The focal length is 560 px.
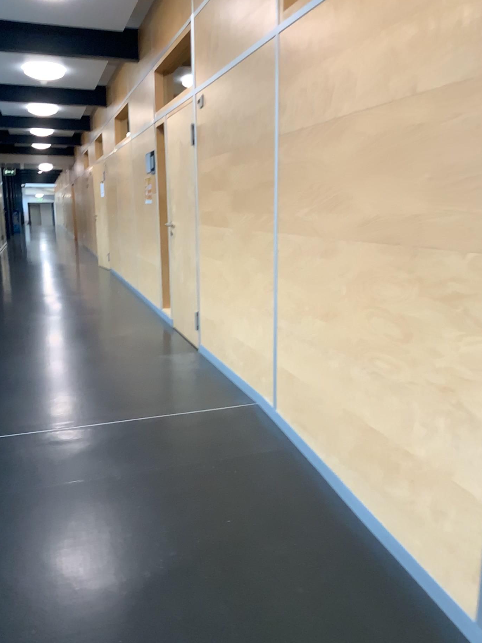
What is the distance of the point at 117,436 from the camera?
3.03 m

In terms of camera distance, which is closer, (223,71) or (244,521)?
(244,521)

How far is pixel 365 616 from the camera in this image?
1.87 m

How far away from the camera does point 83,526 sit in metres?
2.26

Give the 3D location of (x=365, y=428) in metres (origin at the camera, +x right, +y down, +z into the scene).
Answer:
(0.51, 0.43, 2.29)

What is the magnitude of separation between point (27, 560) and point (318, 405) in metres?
1.40

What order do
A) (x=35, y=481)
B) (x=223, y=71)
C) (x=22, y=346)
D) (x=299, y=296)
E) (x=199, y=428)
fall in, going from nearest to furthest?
1. (x=35, y=481)
2. (x=299, y=296)
3. (x=199, y=428)
4. (x=223, y=71)
5. (x=22, y=346)

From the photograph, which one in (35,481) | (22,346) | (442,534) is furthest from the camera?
(22,346)

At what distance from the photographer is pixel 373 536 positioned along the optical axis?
2257 millimetres

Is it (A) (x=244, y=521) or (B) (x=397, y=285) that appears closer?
(B) (x=397, y=285)

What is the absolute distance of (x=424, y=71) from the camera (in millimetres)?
1784

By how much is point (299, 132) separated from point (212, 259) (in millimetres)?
1700

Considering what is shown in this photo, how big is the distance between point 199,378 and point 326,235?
1.85 meters

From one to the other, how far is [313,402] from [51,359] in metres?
2.44

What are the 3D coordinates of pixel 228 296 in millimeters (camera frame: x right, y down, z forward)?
(-86, -175, 3897)

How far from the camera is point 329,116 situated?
7.81 ft

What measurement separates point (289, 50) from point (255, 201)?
0.84m

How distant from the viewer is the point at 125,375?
4.01 m

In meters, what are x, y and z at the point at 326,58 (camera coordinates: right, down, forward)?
(0.36, -1.12, 2.37)

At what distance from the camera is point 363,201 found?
7.15 feet

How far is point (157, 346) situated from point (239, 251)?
1.54 metres

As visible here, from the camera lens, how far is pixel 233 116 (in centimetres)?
349

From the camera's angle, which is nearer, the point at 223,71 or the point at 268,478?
the point at 268,478
